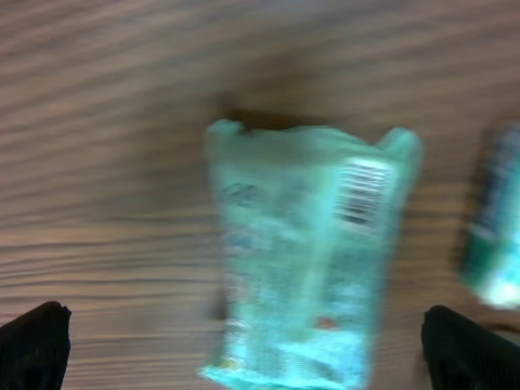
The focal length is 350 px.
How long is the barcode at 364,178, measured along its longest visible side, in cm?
approximately 2.5 centimeters
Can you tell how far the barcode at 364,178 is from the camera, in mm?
approximately 137 millimeters
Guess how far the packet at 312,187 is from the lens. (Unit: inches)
approximately 5.4 inches
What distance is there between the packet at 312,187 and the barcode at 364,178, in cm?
approximately 2.1 centimeters
